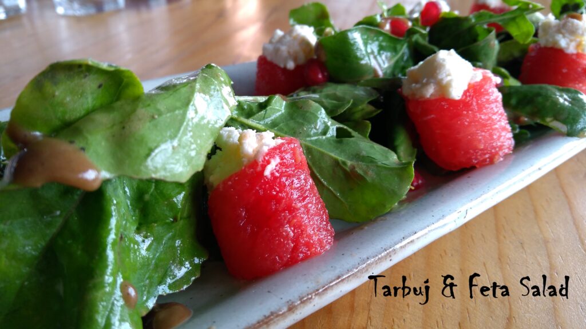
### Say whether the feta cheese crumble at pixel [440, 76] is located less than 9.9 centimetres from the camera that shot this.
nope

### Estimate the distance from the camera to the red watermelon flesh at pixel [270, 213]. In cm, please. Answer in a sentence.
Looking through the camera, the red watermelon flesh at pixel [270, 213] is about 20.8 centimetres away.

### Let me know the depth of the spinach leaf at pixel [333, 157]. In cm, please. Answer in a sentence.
The camera is separated from the spinach leaf at pixel [333, 157] by 23.2 centimetres.

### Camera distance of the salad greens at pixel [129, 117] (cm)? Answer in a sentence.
The z-distance from the camera to the salad greens at pixel [129, 117] is 18.7 centimetres.

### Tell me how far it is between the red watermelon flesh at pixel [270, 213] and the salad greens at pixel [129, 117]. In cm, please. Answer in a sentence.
The salad greens at pixel [129, 117] lie at a distance from the red watermelon flesh at pixel [270, 213] of about 4.9 centimetres.

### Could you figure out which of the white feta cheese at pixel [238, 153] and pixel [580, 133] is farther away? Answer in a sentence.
In terms of distance to the camera, between the white feta cheese at pixel [238, 153] and pixel [580, 133] the larger belongs to pixel [580, 133].

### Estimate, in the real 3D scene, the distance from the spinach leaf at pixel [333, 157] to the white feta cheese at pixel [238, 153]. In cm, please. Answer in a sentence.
Between the spinach leaf at pixel [333, 157] and the white feta cheese at pixel [238, 153], the distance is 3.7 centimetres.

